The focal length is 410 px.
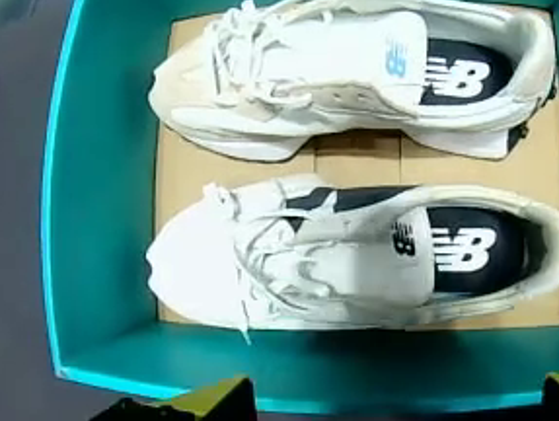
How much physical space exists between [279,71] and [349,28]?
0.166ft

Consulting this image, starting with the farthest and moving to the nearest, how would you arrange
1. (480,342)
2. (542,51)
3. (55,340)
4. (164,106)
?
(164,106) → (480,342) → (55,340) → (542,51)

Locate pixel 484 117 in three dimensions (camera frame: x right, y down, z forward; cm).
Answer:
(11.6, -5.6, 21.5)

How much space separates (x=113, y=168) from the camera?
29.4 cm

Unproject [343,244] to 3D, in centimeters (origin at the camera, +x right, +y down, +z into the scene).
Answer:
(3.6, 1.9, 23.2)

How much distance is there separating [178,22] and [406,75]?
24.8cm

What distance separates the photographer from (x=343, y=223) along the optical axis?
0.749ft

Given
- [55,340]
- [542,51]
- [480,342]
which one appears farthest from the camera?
[480,342]

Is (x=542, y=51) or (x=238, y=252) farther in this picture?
(x=238, y=252)

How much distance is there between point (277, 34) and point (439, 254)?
0.586 ft

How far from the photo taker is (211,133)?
295 mm

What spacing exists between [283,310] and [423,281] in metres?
0.083

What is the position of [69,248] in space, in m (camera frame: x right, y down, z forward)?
(-0.137, 0.021, 0.240)

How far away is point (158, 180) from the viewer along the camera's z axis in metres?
0.355

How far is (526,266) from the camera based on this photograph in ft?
0.756

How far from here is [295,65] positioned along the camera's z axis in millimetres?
242

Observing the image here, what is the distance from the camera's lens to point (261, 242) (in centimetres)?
24.7

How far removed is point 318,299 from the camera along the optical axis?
0.231 m

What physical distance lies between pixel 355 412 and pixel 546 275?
0.120m

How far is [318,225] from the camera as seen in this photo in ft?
0.776

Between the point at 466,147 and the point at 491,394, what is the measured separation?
184 millimetres

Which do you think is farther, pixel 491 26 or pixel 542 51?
pixel 491 26

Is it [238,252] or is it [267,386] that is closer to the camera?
[267,386]
